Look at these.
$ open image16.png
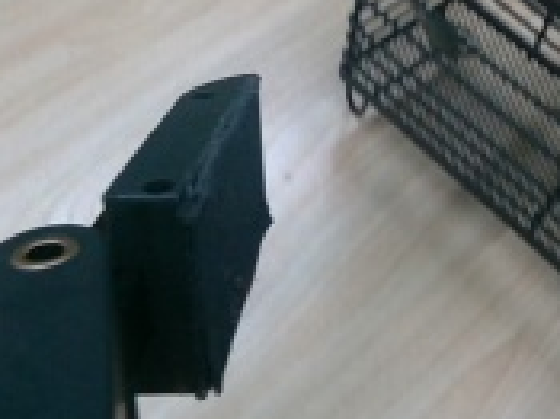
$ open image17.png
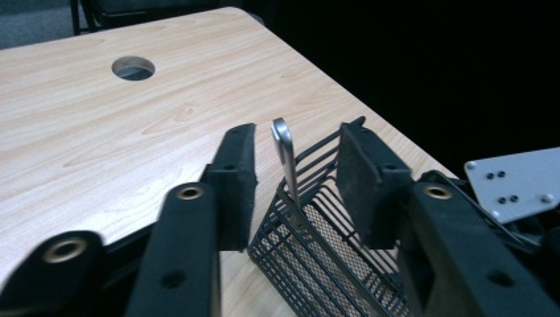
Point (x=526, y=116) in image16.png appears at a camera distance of 31.6 cm.
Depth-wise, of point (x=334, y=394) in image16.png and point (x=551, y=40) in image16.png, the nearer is point (x=334, y=394) in image16.png.
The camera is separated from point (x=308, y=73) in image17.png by 45.8 cm.
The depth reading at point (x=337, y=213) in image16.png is 28.8 cm.
